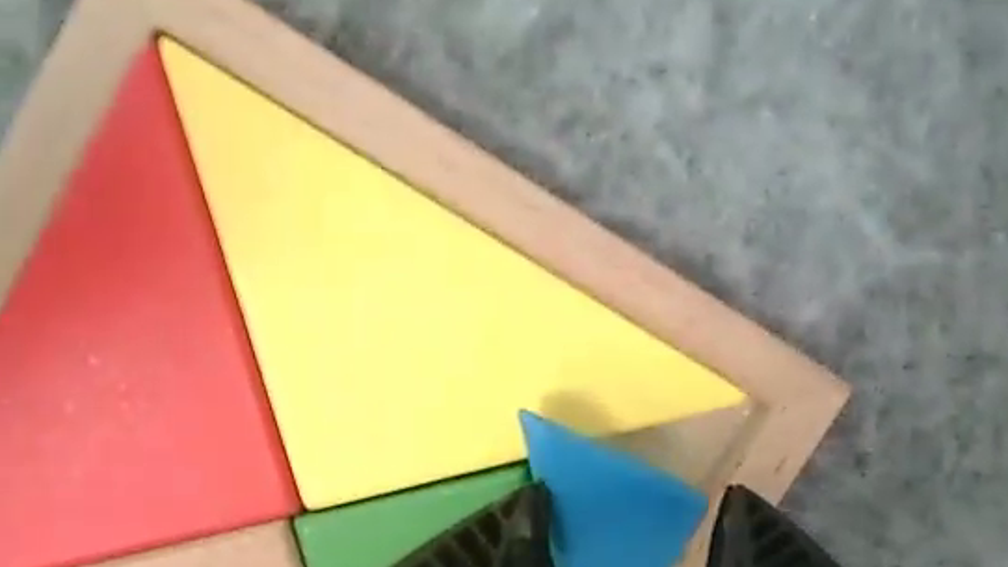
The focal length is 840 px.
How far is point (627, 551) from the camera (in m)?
0.124
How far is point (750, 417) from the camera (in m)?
0.134
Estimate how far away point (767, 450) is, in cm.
13.2
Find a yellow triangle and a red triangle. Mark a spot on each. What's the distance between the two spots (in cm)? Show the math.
Yellow triangle: pixel (406, 287), depth: about 12.4 cm
Red triangle: pixel (125, 359), depth: about 12.4 cm
Offset across the image: about 4.2 cm
Depth offset = 12.4 - 12.4 = 0.0 cm
Total distance = sqrt(offset across the image^2 + depth offset^2) = sqrt(4.2^2 + 0.0^2) = 4.2 cm
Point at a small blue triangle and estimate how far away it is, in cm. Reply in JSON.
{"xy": [609, 517], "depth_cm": 12.3}
